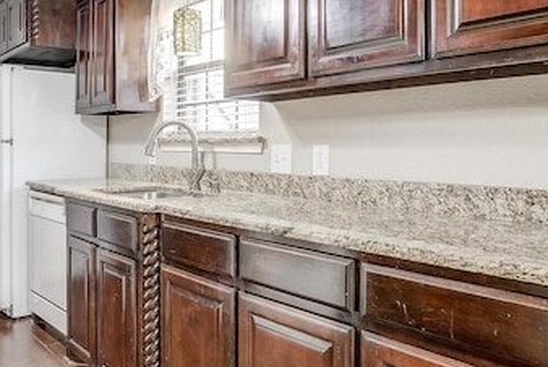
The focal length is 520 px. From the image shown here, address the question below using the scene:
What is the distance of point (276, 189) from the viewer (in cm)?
244

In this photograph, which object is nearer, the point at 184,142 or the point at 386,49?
the point at 386,49

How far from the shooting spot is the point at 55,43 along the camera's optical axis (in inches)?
133

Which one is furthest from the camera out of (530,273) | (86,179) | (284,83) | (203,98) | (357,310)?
(86,179)

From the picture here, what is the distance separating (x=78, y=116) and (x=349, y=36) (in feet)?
8.29

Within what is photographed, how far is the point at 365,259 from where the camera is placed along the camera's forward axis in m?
1.35

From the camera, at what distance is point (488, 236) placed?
4.59 ft

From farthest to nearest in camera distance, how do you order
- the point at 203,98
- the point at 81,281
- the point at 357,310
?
the point at 203,98 > the point at 81,281 > the point at 357,310

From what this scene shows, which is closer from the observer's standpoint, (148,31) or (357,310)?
(357,310)

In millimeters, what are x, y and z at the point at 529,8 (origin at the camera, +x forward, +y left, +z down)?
(1320, -618, -428)

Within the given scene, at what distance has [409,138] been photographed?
6.44 ft

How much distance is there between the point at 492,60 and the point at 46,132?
297 cm

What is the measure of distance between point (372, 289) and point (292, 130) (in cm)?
118

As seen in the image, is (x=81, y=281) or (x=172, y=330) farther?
(x=81, y=281)

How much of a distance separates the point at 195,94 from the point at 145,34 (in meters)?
0.51

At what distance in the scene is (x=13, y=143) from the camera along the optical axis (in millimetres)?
3299

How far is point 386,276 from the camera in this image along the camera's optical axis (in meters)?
1.30

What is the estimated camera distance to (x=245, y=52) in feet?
6.82

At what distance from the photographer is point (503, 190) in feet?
5.64

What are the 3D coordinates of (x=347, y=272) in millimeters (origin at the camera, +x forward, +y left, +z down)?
(1387, -187, 228)

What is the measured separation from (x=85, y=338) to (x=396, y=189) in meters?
1.68

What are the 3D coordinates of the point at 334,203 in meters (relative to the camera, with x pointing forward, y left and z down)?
(2.15, -0.24, 0.08)

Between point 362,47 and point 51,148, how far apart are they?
259 cm
